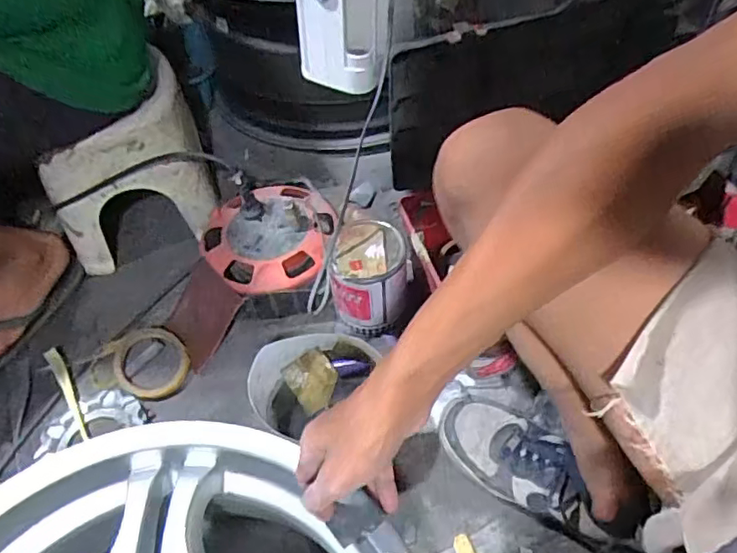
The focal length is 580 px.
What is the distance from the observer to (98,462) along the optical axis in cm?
51.4

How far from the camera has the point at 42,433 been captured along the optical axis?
0.738 metres

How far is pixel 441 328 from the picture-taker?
0.372 metres

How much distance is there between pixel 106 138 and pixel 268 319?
31.3 centimetres

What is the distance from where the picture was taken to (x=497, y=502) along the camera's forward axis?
0.660 metres

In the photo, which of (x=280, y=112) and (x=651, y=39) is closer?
(x=651, y=39)

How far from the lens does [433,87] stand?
656 millimetres

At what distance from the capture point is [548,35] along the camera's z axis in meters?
0.627

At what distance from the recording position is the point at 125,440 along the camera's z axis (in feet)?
1.700

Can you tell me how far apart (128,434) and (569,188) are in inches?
16.63

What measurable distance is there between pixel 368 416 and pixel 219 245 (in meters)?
0.500

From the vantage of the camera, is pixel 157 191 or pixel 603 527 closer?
pixel 603 527

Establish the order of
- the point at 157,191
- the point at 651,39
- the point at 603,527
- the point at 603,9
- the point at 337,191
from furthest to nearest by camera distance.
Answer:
the point at 337,191, the point at 157,191, the point at 651,39, the point at 603,9, the point at 603,527

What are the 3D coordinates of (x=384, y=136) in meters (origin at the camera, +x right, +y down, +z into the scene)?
(0.028, -0.241, 1.006)

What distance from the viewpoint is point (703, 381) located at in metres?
0.373

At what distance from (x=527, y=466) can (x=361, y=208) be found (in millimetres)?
475

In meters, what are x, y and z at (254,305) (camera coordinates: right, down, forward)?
(-0.152, 0.038, 0.774)

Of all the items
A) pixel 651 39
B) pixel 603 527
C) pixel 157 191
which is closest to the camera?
pixel 603 527

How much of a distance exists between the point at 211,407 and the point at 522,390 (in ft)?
1.328

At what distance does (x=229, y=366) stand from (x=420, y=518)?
0.321 meters

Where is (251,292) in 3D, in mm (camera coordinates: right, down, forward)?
(-153, 20, 766)

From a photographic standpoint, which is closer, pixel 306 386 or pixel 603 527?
pixel 603 527

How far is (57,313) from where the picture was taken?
0.847 metres
